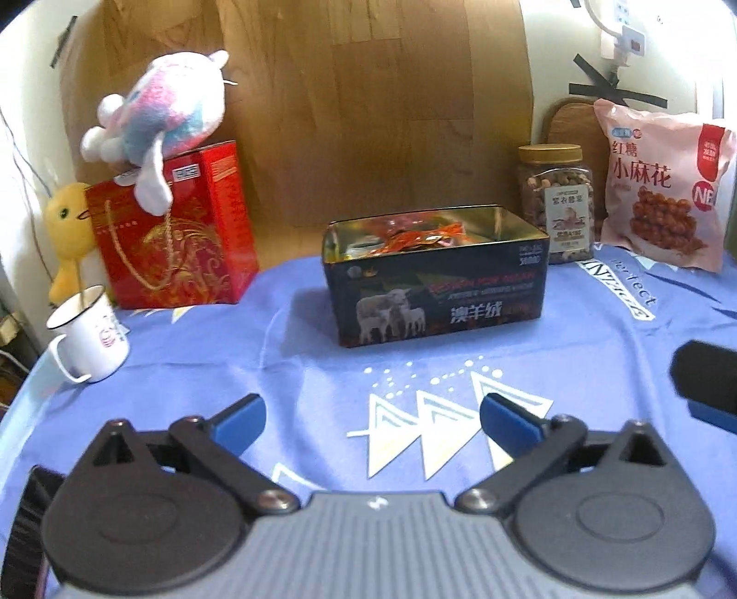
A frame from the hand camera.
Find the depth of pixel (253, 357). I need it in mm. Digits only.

303

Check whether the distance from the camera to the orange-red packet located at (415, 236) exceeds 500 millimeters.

no

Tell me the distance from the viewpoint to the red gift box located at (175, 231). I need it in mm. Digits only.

349

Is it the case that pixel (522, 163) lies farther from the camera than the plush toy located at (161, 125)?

yes

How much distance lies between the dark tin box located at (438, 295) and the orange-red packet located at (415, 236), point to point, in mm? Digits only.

81

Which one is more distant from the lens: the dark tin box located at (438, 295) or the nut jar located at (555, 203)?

nut jar

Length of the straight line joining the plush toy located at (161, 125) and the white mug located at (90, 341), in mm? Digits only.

241

